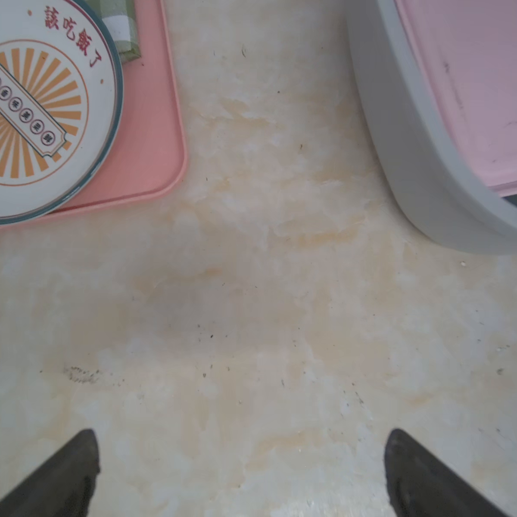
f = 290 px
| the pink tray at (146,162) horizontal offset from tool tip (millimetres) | left by 74 |
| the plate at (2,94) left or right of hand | left |
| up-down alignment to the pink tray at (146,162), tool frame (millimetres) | up by 53 |
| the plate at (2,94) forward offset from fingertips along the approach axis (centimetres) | 23.2 |
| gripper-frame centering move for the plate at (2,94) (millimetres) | left by 202, up by 104 |
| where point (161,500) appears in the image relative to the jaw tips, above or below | below |
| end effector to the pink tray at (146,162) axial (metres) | 0.204 |
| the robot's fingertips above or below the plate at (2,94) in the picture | below |
